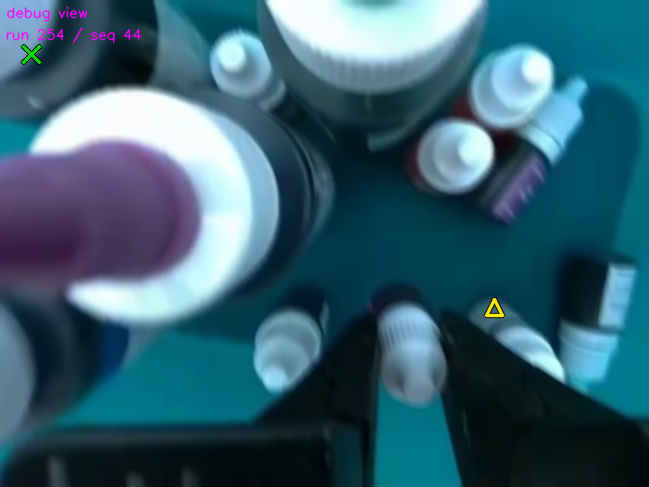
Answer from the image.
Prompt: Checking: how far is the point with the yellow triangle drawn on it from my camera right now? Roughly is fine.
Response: 13 centimeters

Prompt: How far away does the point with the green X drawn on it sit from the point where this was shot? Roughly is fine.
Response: 7 centimeters

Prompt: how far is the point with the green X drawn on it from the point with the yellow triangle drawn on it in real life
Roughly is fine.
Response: 12 centimeters

